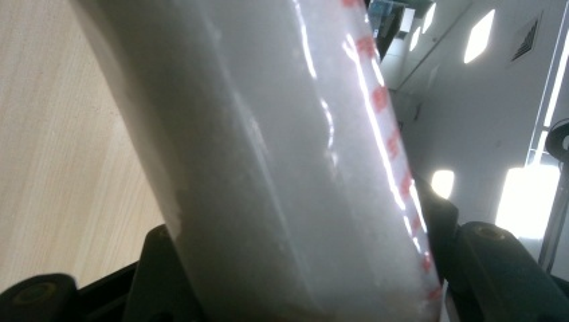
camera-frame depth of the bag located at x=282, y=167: 5.6cm
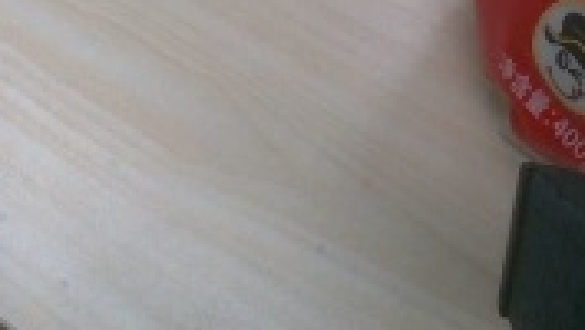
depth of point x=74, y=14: 18.4cm
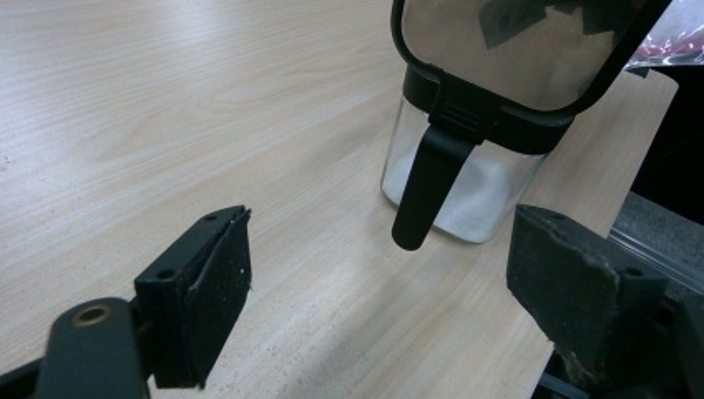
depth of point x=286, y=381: 14.1cm
